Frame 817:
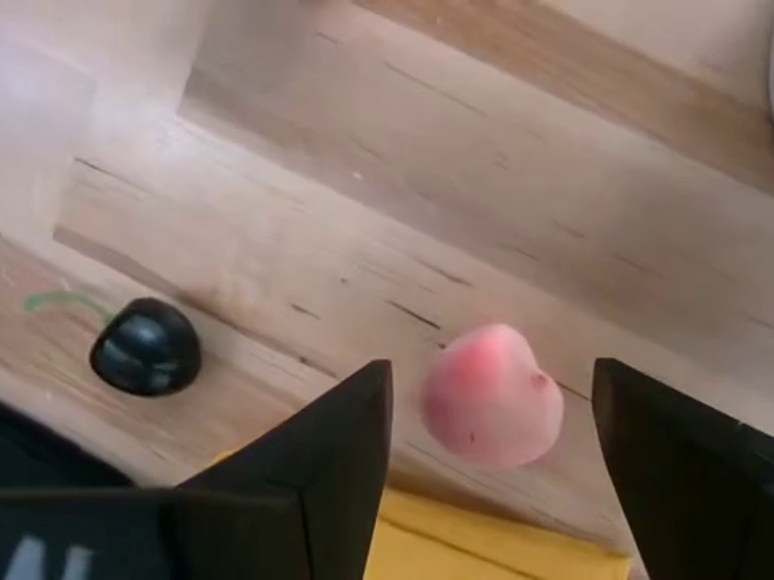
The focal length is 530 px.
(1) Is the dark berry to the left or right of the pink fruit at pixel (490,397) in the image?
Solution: Left
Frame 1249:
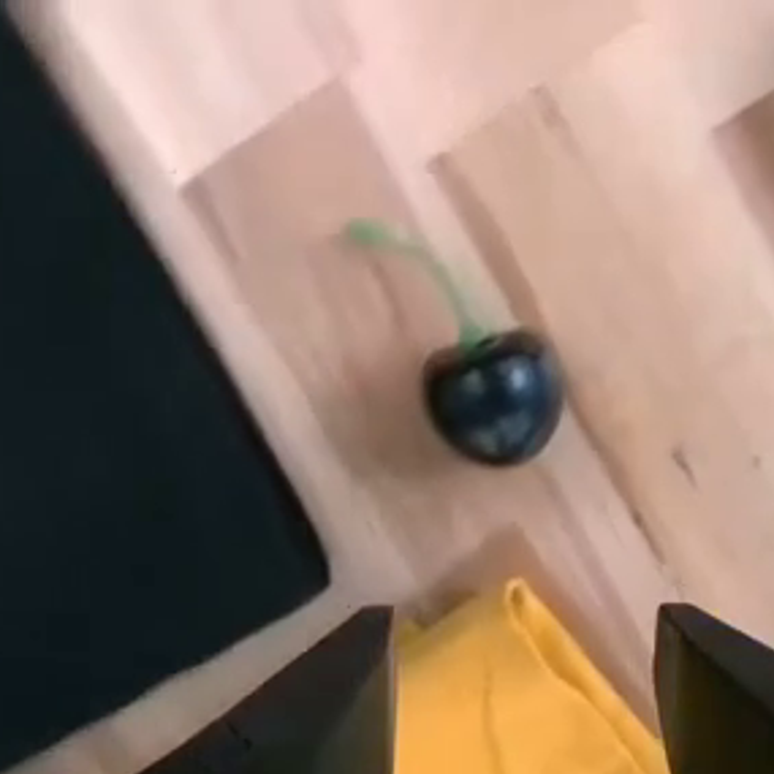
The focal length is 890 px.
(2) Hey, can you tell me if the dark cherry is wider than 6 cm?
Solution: No
